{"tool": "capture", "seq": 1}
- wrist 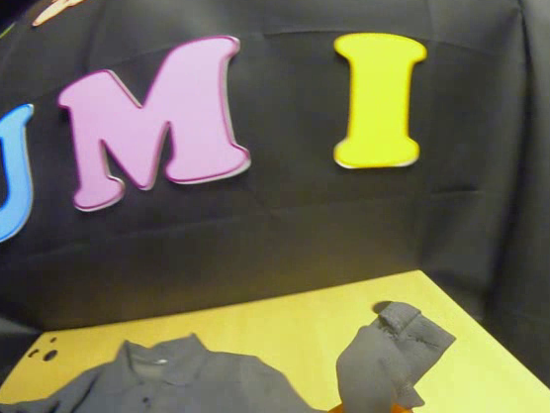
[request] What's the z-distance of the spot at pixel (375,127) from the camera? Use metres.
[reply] About 0.553 m.
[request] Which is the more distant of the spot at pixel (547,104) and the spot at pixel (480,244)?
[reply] The spot at pixel (480,244).
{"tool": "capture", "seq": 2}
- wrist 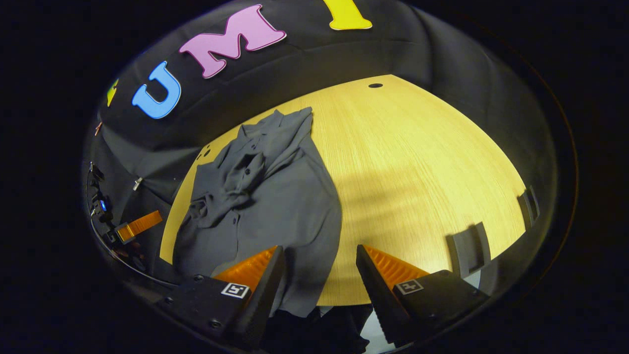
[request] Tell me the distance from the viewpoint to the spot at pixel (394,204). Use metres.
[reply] About 0.191 m.
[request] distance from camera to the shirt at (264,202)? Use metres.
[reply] About 0.286 m.
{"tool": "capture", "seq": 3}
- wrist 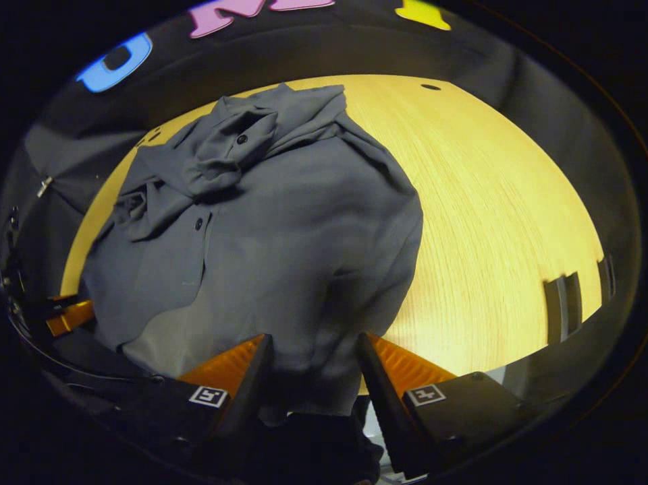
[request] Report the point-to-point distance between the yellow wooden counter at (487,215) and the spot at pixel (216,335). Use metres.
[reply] About 0.271 m.
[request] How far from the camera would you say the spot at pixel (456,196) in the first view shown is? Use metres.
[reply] About 0.614 m.
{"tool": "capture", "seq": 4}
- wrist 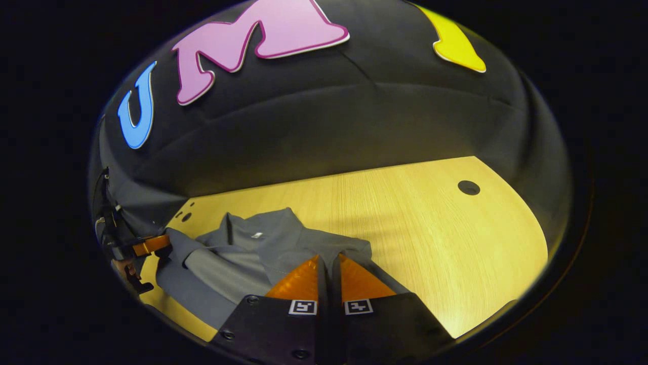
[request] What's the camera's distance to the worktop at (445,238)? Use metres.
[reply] About 0.183 m.
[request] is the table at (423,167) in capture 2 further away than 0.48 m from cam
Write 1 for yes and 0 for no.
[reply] 0
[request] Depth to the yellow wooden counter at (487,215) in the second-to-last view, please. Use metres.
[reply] About 0.167 m.
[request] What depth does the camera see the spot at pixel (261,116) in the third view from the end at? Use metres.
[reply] About 0.651 m.
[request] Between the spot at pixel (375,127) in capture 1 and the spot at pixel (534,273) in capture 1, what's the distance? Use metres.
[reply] About 0.478 m.
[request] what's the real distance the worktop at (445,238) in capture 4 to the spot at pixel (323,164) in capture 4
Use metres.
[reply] About 0.302 m.
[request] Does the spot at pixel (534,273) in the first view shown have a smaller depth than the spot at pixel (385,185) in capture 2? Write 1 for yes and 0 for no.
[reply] 0
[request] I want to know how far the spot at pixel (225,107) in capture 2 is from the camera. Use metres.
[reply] About 0.574 m.
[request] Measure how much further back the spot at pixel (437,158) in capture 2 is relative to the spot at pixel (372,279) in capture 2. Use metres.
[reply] About 0.119 m.
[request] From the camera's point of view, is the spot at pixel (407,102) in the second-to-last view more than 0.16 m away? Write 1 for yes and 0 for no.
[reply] 1
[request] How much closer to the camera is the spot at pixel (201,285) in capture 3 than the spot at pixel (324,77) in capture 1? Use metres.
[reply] 0.353 m.
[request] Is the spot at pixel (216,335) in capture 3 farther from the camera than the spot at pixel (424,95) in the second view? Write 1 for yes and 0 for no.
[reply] 0
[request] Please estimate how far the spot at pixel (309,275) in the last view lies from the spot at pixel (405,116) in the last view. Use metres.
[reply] About 0.326 m.
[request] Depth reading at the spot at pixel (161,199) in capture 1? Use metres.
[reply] About 0.572 m.
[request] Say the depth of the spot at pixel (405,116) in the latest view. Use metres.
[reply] About 0.262 m.
